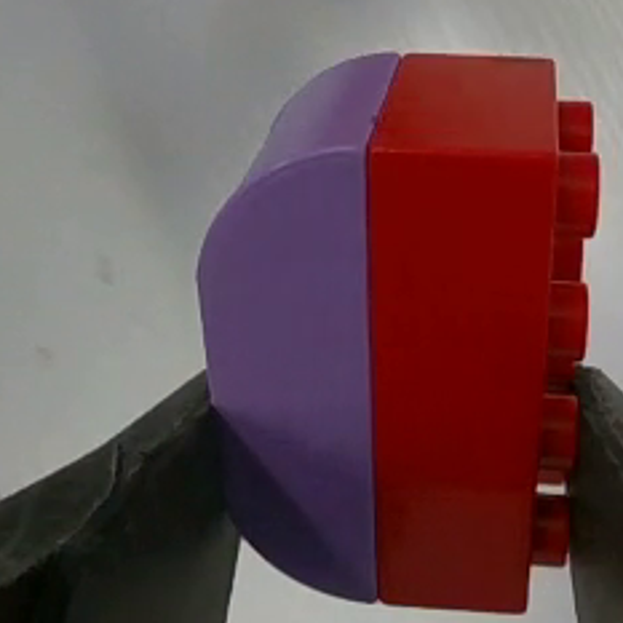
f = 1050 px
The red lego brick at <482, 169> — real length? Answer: That's around 0.067 m.
